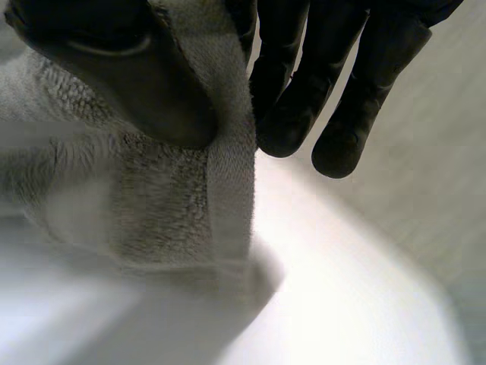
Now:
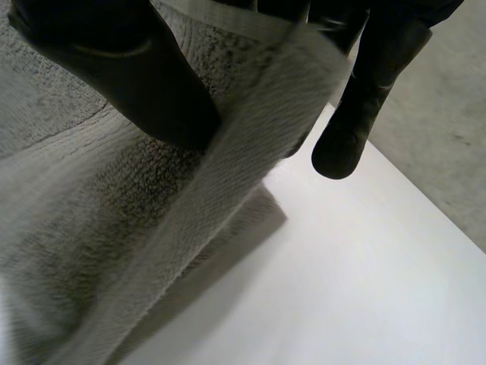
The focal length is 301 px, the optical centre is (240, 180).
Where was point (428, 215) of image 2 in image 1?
[364, 252]
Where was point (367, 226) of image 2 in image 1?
[312, 264]
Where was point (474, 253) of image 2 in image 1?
[406, 283]
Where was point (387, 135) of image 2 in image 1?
[321, 184]
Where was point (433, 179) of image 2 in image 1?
[363, 220]
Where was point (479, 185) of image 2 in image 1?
[399, 221]
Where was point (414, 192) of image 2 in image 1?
[349, 232]
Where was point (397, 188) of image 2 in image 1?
[335, 230]
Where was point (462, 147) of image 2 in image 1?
[381, 190]
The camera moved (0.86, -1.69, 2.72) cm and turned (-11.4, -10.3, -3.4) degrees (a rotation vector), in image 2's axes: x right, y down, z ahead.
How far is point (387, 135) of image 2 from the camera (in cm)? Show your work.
Same point in image 1: (321, 184)
Lens distortion: small
Corrected for the turn = (321, 184) rotated by (11.4, 10.3, 3.4) degrees = (386, 128)
Parallax in y = 128 - 135 = -7 px, too small to triangulate
Depth by eye: about 56.8 cm
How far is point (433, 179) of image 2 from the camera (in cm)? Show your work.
Same point in image 1: (363, 220)
Lens distortion: small
Corrected for the turn = (363, 220) rotated by (11.4, 10.3, 3.4) degrees = (429, 170)
Parallax in y = 170 - 179 = -9 px, too small to triangulate
Depth by eye: about 54.7 cm
